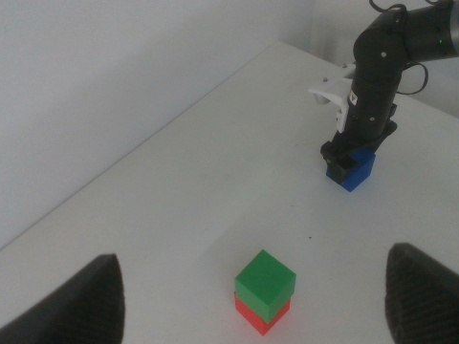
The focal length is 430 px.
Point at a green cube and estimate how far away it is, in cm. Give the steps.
Location: (265, 281)
Opposite edges: (245, 268), (285, 302)
Apparent size = √((285 − 245)² + (302 − 268)²) = 52 px
Actual size ≈ 6.1 cm
Distance from the camera = focal length × actual size ÷ apparent size = 430 × 6.1 ÷ 52 = 50.4 cm
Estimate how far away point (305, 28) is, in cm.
103.1
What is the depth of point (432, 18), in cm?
43.4
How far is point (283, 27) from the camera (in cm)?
94.9
